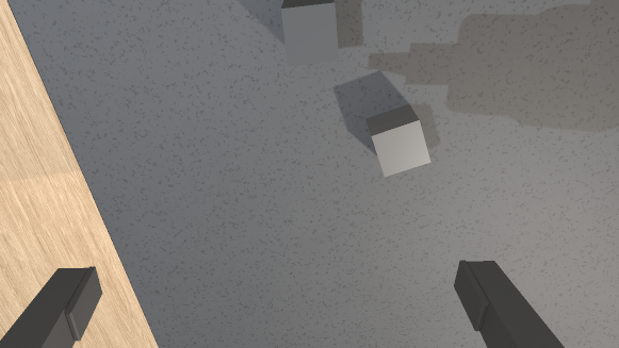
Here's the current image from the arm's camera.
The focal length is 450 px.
Is the block at column 310, row 30 more remote from the camera than the spot at column 299, row 156?
=> No.
How far does the camera sit from the spot at column 124, row 153?
=> 328 mm.
Q: distance between the block at column 310, row 30 and the spot at column 124, row 153?
=> 169 mm.
Where along the depth axis is the spot at column 566, row 221, counting from the camera?
=> 358 mm.
Give the depth of the spot at column 387, row 116 relative to the camera.
=> 307 mm.
